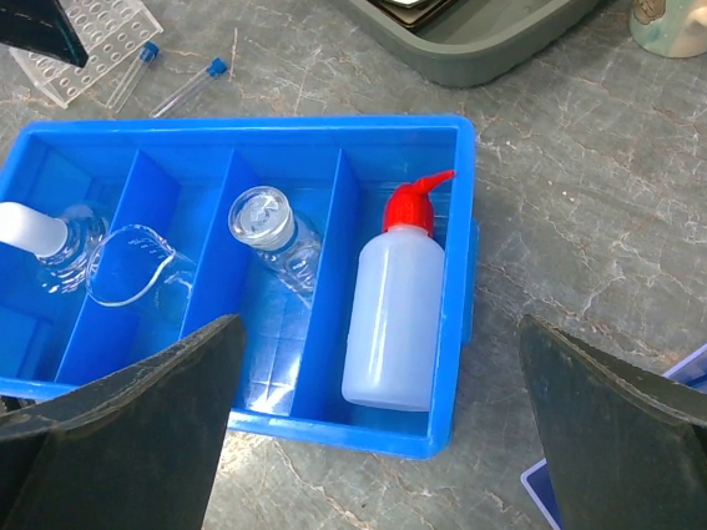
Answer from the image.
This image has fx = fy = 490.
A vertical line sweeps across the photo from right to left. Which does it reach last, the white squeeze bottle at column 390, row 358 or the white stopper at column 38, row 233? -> The white stopper.
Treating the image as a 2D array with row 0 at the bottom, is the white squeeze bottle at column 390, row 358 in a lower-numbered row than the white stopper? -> Yes.
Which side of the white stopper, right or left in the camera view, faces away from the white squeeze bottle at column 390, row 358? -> Left.
